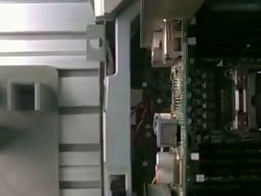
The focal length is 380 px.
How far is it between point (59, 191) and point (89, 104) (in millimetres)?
99

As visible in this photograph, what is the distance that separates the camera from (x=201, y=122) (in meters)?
0.385

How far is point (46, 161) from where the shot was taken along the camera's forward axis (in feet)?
1.315

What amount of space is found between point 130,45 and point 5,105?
0.203m

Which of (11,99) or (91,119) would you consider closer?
(11,99)

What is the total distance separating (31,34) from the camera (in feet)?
1.372

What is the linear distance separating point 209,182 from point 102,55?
19.2 centimetres

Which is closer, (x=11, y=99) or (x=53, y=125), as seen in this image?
(x=11, y=99)

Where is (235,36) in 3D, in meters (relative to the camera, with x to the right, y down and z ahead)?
(0.108, -0.063, 0.393)

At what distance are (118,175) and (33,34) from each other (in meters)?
0.236

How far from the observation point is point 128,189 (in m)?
0.235

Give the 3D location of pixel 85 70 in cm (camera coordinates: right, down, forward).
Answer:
(-4.8, -2.9, 41.4)

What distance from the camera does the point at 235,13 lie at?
15.50 inches

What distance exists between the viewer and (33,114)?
0.405 meters

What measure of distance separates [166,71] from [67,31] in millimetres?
117

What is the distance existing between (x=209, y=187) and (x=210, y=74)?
11.6cm

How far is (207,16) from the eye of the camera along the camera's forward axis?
15.48 inches

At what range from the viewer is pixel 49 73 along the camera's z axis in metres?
0.410

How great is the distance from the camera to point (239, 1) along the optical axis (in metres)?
0.374

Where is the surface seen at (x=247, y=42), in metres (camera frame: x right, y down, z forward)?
(0.122, -0.057, 0.392)
